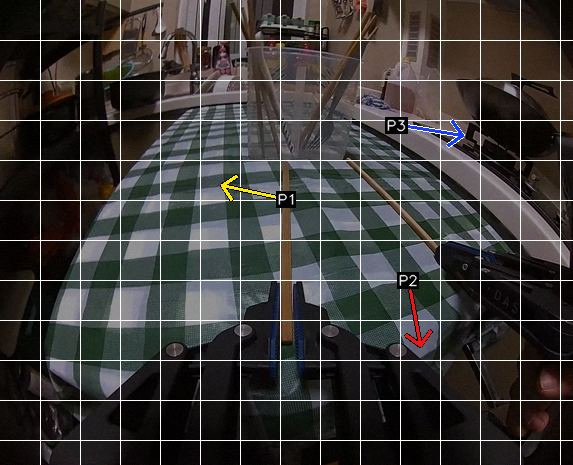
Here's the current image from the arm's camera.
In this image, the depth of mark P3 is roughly 24 inches.
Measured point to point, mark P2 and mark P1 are 9 inches apart.
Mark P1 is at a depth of 9 inches.
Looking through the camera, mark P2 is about 4 inches away.
